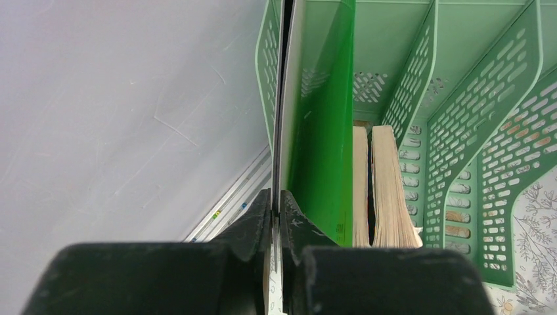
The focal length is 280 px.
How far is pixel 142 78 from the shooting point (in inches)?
9.75

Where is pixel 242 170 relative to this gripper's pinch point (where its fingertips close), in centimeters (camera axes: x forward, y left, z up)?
(41.1, 7.3, -0.1)

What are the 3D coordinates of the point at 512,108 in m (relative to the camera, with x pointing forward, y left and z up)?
(0.251, -0.208, 0.047)

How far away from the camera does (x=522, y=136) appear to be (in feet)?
1.154

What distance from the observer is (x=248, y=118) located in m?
0.446

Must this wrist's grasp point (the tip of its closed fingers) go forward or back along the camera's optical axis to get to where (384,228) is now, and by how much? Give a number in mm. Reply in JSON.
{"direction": "forward", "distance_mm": 125}

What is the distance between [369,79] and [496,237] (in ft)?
0.926

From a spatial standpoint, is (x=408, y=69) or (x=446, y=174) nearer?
(x=408, y=69)

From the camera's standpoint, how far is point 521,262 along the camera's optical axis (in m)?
0.422

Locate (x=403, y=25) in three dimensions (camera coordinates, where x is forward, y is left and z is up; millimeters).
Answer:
(294, -130, 142)

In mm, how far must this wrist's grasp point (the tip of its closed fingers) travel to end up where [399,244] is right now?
178

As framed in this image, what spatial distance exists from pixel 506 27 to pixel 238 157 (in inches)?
15.61

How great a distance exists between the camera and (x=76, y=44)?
0.626 feet

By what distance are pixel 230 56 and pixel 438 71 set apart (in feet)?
0.843

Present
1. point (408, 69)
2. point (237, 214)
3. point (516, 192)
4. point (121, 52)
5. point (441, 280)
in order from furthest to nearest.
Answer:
1. point (237, 214)
2. point (516, 192)
3. point (408, 69)
4. point (121, 52)
5. point (441, 280)

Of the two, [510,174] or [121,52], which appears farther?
[510,174]

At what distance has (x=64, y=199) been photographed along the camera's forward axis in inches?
10.47

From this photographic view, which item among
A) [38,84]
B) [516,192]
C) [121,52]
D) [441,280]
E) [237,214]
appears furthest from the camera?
[237,214]

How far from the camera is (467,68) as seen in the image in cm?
33.2

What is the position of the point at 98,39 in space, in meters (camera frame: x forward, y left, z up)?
(0.199, 0.129, 0.087)

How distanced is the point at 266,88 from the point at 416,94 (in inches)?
6.09

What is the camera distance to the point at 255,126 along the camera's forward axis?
19.05 inches

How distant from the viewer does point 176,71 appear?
27.3 centimetres

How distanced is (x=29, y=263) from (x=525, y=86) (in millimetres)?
495

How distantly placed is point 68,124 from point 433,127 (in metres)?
0.470

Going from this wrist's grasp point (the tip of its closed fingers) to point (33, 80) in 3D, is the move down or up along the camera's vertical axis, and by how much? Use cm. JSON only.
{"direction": "up", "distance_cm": 7.2}

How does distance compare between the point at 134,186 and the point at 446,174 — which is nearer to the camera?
the point at 134,186
